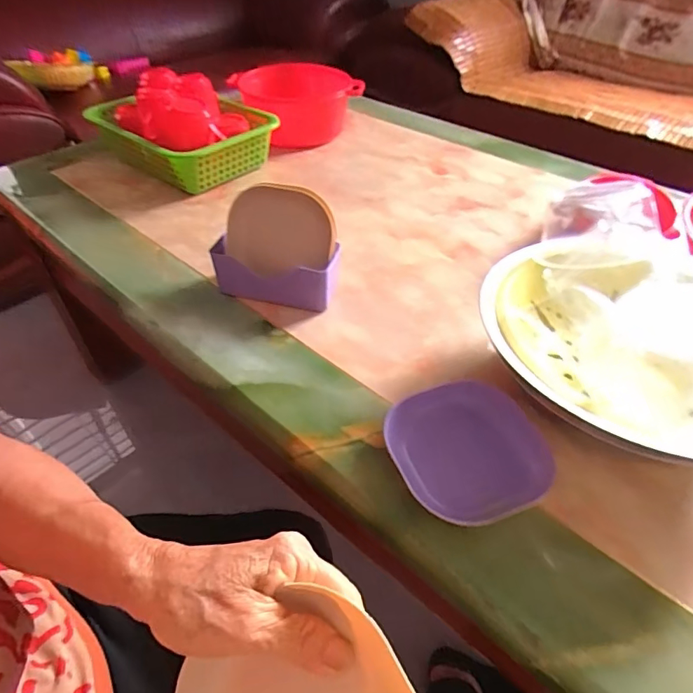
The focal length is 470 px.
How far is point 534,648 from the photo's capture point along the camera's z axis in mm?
322

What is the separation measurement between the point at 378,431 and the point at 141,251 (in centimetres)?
45.3

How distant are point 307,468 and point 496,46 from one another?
1.608 m

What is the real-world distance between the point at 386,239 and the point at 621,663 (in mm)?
529

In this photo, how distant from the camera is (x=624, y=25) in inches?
58.72

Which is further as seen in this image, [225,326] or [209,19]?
[209,19]

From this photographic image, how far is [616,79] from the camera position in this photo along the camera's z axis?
58.70 inches

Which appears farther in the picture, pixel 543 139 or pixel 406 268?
pixel 543 139

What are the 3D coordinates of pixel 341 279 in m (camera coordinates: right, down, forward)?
(-0.006, -0.086, 0.604)

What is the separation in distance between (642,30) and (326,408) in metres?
1.759

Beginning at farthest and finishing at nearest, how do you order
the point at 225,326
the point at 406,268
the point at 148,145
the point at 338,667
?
the point at 148,145
the point at 406,268
the point at 225,326
the point at 338,667

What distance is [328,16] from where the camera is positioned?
161.6cm

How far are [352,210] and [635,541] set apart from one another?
0.567 m

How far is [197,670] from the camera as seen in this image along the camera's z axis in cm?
24.3

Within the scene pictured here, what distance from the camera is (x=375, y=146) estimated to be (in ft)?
3.061

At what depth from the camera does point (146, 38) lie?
1.761 metres

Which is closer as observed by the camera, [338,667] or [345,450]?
[338,667]

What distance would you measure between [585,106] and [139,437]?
143.5 cm

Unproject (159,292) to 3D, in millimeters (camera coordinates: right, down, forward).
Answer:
(-236, -68, 590)

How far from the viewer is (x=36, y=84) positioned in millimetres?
1284

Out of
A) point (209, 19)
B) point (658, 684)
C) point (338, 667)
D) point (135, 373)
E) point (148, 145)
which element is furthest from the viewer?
point (209, 19)

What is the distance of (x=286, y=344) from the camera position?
52.4cm

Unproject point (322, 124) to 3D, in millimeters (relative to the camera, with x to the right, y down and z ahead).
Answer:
(-47, -437, 921)
